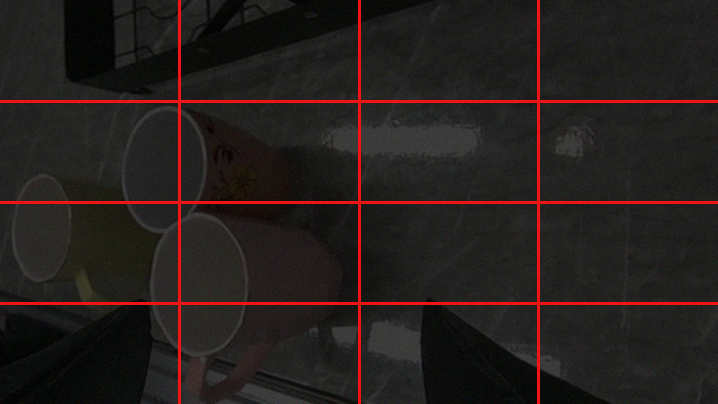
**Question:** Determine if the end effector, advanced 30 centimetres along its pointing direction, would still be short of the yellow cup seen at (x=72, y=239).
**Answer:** no

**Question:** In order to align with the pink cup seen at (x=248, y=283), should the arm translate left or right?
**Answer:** left

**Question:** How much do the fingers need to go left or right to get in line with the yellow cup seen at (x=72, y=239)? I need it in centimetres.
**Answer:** 16.2 centimetres left

